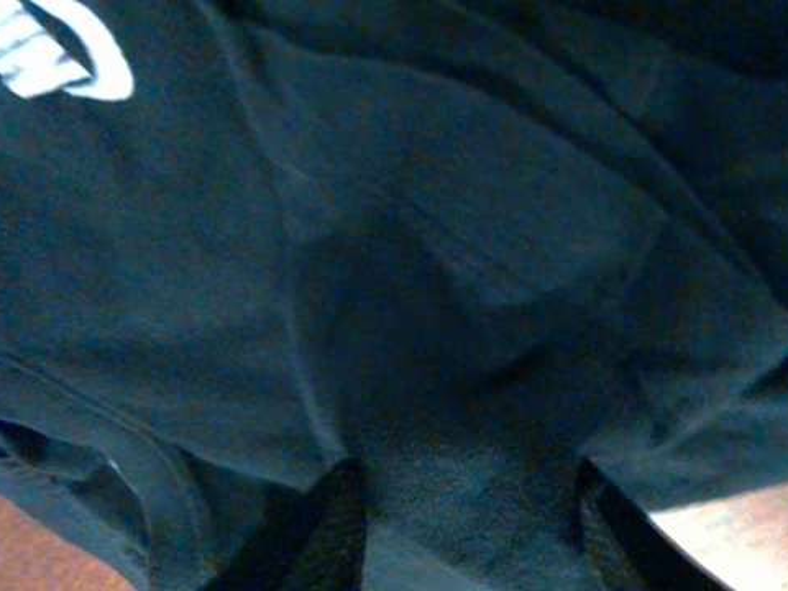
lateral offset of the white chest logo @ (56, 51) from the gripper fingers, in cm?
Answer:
left: 7.3
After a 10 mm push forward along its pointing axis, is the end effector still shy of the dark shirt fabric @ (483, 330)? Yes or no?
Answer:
yes
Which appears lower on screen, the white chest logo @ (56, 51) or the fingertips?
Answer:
the fingertips
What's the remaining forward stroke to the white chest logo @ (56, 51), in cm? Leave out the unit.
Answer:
3.3
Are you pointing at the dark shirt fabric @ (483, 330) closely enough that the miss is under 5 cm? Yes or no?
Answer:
yes
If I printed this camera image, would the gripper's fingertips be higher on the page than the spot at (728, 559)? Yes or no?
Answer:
yes
